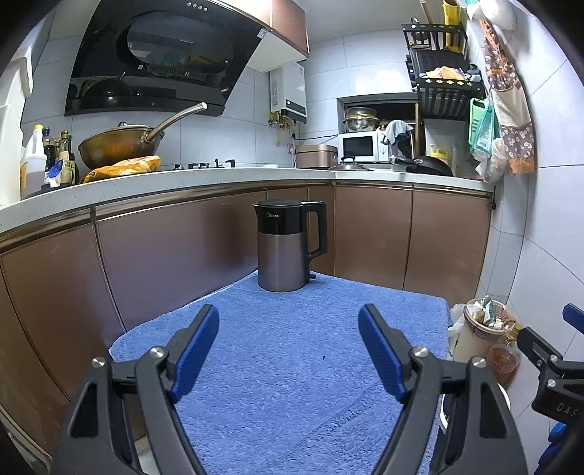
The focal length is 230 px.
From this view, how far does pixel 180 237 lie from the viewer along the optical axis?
519 millimetres

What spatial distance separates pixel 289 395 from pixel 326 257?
1.016 m

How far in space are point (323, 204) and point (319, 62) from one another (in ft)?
5.986

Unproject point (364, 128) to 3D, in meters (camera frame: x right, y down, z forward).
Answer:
(0.602, -0.925, 1.530)

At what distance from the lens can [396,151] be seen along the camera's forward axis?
1.400m

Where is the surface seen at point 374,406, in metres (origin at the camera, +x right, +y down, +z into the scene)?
(0.123, 0.229, 0.243)

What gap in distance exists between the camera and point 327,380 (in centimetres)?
30.9

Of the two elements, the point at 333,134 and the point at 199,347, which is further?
the point at 333,134

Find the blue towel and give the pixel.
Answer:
(292, 365)

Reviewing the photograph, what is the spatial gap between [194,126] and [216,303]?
100.4 centimetres

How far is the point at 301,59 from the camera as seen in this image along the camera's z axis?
1150 millimetres

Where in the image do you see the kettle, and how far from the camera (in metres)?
(286, 245), 0.592 metres

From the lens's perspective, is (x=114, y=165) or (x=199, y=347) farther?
(x=114, y=165)

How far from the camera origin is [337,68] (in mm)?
1467

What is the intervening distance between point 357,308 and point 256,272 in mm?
374

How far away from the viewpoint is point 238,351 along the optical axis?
383 millimetres

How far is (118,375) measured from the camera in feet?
0.184

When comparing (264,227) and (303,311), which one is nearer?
(303,311)

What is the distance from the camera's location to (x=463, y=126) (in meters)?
1.065
